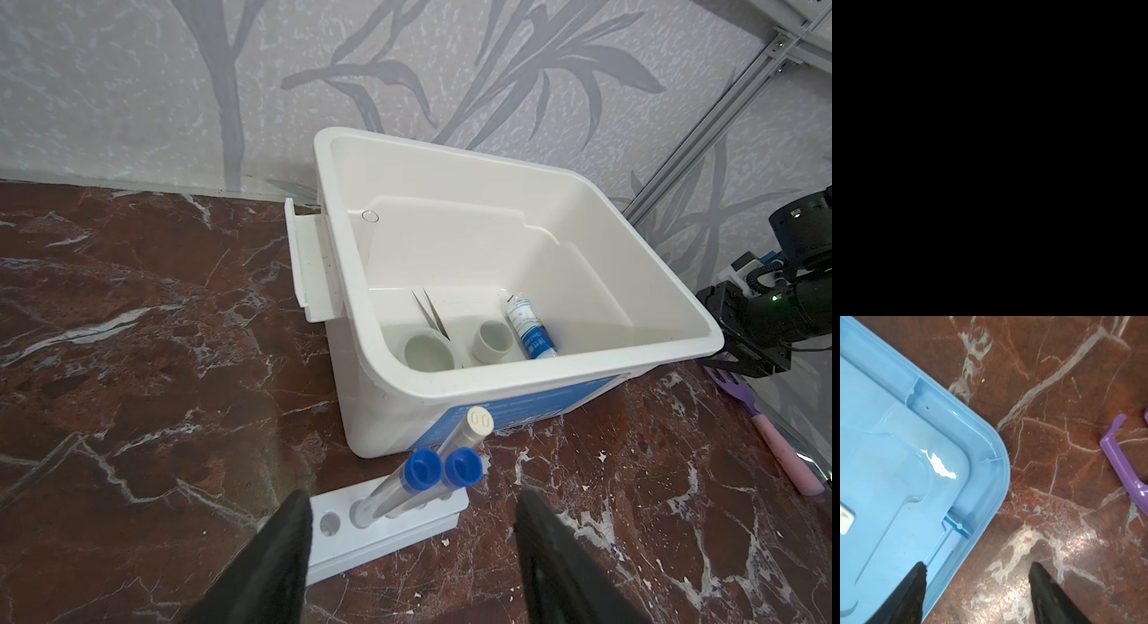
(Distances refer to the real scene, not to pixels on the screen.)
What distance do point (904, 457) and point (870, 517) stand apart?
2.08 inches

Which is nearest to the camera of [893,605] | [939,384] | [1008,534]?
[893,605]

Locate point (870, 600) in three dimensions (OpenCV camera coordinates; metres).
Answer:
(-0.104, 0.103, 0.134)

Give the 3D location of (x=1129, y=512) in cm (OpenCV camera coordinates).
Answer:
(9.6, 2.9, 13.6)

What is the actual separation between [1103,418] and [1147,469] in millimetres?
46

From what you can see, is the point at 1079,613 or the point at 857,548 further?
the point at 857,548

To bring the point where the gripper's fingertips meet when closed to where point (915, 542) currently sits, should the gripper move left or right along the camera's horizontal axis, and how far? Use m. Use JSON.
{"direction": "left", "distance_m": 0.050}

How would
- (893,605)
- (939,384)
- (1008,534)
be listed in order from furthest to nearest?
(1008,534) → (939,384) → (893,605)

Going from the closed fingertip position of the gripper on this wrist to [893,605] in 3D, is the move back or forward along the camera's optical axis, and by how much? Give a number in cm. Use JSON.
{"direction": "back", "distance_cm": 3.2}

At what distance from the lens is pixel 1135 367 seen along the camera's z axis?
125 millimetres

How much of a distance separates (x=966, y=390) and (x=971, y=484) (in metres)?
0.064

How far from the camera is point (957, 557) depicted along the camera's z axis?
12.8 cm

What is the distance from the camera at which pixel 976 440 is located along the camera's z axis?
4.93 inches

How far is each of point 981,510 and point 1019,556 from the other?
47mm

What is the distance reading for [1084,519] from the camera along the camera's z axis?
13.6cm

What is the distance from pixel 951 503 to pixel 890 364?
0.105 metres

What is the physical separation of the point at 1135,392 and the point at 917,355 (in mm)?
153

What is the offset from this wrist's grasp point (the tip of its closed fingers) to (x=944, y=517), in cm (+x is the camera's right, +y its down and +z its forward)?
(-2.7, -1.7, 3.6)

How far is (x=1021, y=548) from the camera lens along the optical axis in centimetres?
13.8

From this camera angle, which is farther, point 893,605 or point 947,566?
point 947,566

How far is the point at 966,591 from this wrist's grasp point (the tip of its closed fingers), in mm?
65

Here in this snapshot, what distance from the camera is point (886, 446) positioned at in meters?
0.123

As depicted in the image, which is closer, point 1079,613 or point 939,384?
point 1079,613

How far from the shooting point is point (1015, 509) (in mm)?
134

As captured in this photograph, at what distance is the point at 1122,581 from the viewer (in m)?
0.141

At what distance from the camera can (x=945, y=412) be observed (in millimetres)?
123

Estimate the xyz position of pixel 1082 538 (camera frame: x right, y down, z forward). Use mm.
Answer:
(66, 48, 137)
